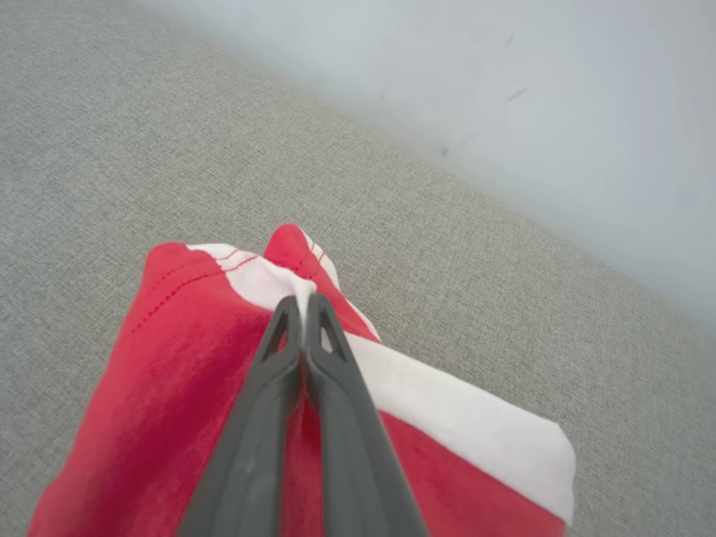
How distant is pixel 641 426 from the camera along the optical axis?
18.2 centimetres

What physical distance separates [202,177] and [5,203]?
97mm

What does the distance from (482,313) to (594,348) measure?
64 mm

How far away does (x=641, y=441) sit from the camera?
7.01 inches

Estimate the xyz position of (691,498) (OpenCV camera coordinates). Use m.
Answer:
(0.154, 0.106, 0.168)

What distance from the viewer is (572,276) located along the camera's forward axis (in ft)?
0.749

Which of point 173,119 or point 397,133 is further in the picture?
point 397,133

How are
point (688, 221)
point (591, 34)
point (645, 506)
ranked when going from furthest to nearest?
point (688, 221) → point (591, 34) → point (645, 506)

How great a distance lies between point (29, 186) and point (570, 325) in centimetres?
29.3

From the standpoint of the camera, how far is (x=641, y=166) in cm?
35.9

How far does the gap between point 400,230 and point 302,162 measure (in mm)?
72

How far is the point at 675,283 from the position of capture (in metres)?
0.419

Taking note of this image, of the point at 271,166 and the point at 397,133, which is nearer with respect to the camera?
the point at 271,166

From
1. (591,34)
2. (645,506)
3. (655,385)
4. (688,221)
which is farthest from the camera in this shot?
(688,221)

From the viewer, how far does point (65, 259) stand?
0.153 meters

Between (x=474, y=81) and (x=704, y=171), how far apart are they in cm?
21.2

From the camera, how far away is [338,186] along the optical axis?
21.7cm

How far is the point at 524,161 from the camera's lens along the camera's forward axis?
1.332 feet

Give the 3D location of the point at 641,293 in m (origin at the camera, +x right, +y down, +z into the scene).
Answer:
(0.172, 0.016, 0.237)

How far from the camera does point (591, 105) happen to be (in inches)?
13.56

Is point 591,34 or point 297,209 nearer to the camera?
point 297,209

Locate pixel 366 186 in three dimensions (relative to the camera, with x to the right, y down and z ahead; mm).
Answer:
(4, -49, 224)

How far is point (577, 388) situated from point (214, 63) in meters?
0.300
